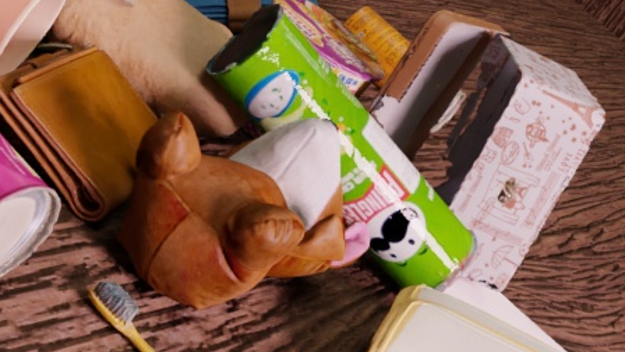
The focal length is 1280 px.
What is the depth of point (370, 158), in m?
0.885
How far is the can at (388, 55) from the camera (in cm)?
135.9
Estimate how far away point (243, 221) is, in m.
0.737
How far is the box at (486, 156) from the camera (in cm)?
104.2
